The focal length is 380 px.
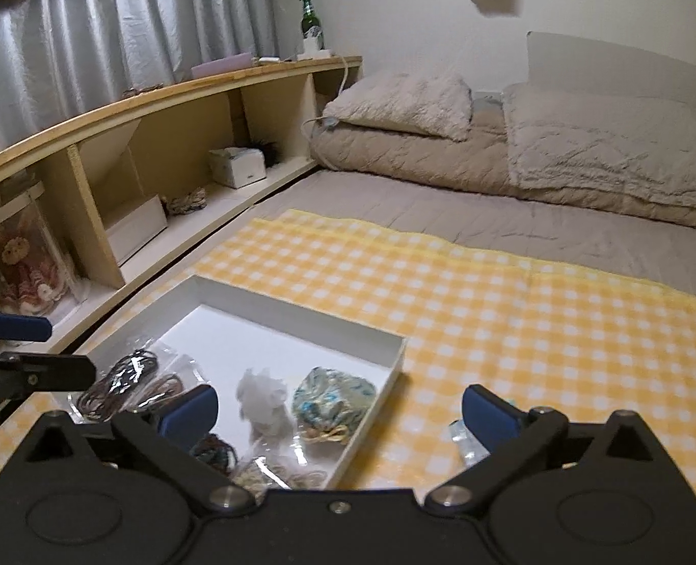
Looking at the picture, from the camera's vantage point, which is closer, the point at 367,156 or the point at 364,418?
the point at 364,418

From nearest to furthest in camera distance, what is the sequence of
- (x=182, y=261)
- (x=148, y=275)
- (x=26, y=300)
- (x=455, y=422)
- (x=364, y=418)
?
(x=364, y=418) < (x=455, y=422) < (x=26, y=300) < (x=148, y=275) < (x=182, y=261)

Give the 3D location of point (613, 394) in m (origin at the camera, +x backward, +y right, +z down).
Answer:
(-0.335, 0.298, 0.122)

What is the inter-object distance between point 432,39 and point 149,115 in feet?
2.92

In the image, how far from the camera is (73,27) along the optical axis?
0.56 m

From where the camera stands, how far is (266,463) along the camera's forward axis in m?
0.30

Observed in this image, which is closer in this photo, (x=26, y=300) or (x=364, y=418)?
(x=364, y=418)

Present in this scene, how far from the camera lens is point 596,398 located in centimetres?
33.7

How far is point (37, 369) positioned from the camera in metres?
0.13

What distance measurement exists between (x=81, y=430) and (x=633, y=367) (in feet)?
1.67

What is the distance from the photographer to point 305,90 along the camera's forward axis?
37.29 inches

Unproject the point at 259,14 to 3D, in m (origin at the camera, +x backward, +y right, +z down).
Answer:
(-1.093, -0.314, -0.972)

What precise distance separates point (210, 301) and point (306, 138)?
0.66 metres

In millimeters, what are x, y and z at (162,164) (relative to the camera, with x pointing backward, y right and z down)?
(-831, -458, -296)

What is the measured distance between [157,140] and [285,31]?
0.77 metres

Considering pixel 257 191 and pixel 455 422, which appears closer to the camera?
pixel 455 422

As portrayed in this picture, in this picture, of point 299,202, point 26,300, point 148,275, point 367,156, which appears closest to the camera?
point 26,300

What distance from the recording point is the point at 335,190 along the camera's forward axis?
892 mm

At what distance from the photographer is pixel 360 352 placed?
0.43 metres

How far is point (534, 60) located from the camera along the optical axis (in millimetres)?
927

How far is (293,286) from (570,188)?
2.145 ft

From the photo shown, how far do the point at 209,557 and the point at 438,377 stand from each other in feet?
1.30

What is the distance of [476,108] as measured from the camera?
94.5cm
